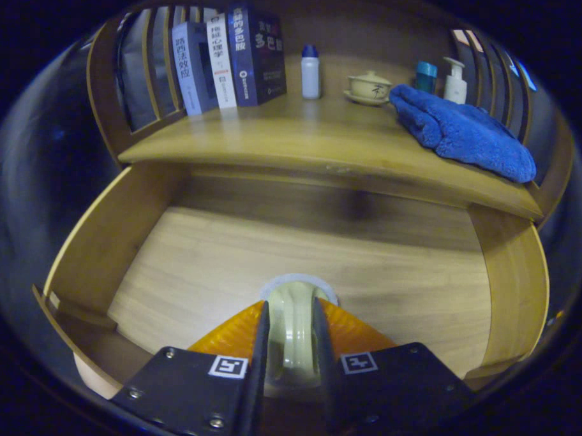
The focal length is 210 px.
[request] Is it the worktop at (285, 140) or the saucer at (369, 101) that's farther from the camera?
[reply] saucer
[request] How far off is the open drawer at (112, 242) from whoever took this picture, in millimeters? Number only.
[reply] 193
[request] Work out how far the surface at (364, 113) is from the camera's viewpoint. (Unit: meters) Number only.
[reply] 0.255
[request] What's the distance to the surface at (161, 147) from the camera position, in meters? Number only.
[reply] 0.195
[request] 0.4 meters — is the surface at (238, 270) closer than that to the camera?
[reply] yes
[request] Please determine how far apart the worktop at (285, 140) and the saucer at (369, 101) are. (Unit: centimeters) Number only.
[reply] 23.3
